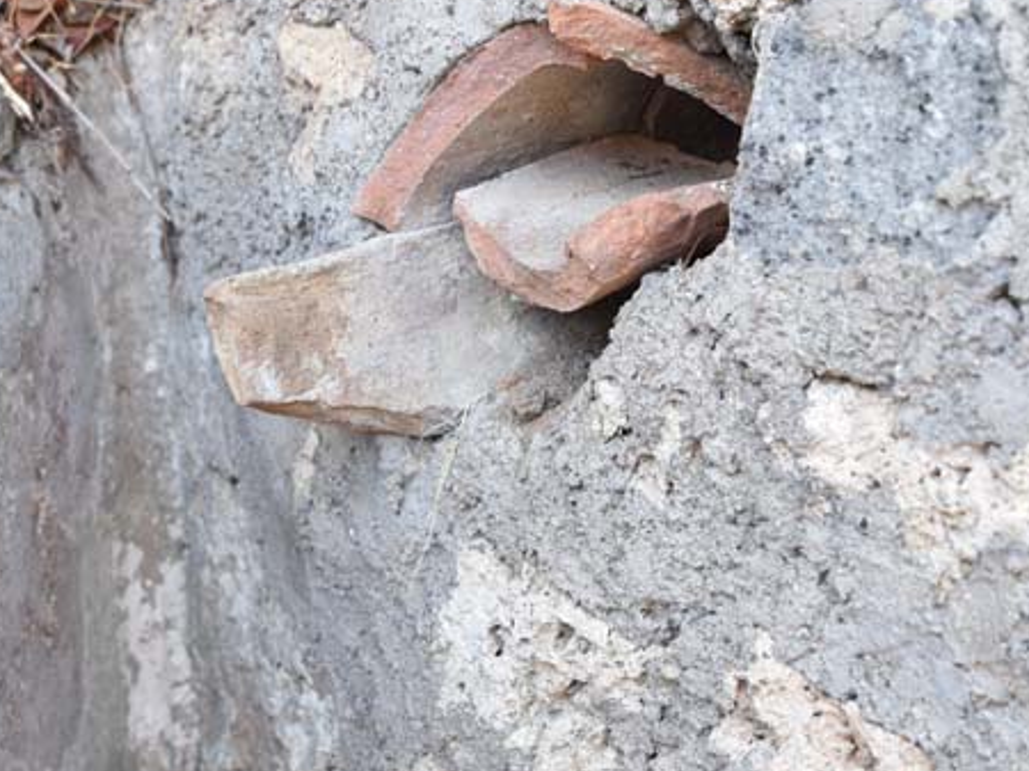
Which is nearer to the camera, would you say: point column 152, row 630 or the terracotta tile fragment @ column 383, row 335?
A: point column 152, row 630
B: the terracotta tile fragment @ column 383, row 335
B

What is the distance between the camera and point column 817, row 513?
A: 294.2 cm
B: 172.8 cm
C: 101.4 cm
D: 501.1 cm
C

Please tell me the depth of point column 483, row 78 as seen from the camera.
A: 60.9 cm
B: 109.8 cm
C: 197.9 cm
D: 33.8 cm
B

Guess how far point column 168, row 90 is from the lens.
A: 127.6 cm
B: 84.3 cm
A

